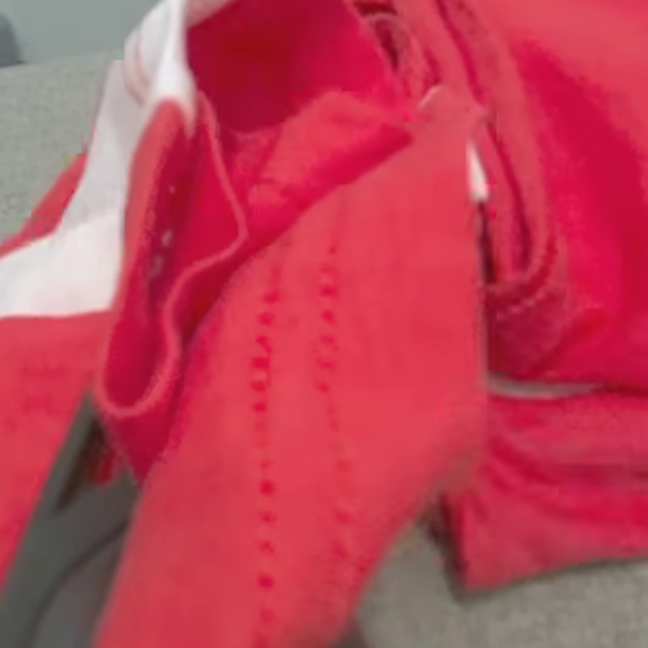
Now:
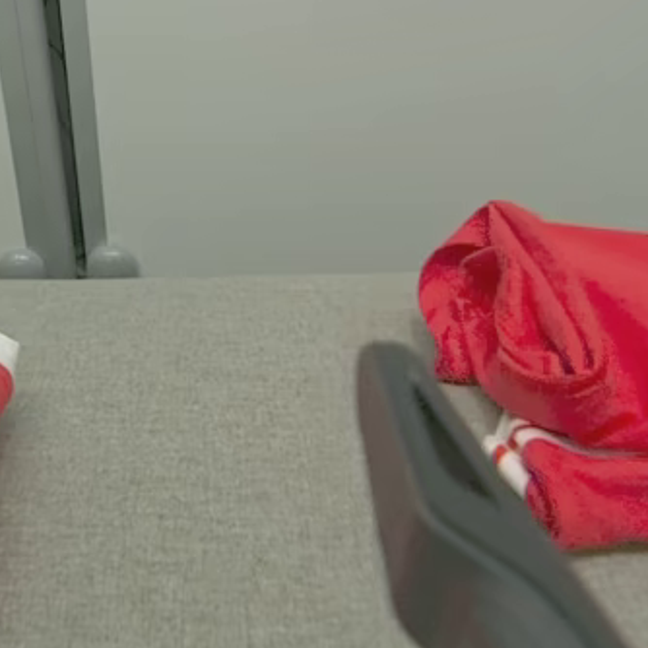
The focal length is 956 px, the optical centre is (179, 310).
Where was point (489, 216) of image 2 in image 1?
out of view
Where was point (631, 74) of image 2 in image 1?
out of view
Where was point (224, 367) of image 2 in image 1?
out of view
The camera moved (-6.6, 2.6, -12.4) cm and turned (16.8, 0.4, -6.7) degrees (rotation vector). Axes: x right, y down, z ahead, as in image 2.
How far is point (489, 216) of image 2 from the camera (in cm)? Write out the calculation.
Match in image 1: out of view, so can't triangulate
Depth ≈ 37.2 cm
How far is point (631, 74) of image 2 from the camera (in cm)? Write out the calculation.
Match in image 1: out of view, so can't triangulate
Depth ≈ 65.4 cm
